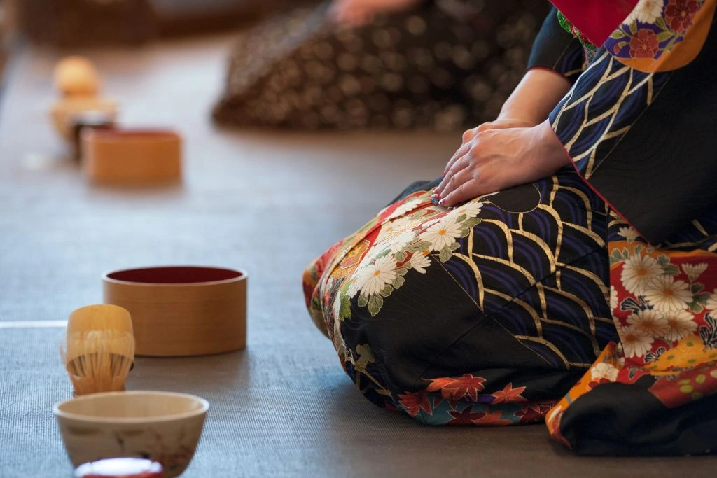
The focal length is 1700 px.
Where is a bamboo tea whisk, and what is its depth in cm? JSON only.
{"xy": [99, 348], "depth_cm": 147.3}
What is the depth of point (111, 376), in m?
1.486
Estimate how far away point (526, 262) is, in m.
1.514
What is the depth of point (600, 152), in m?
1.484
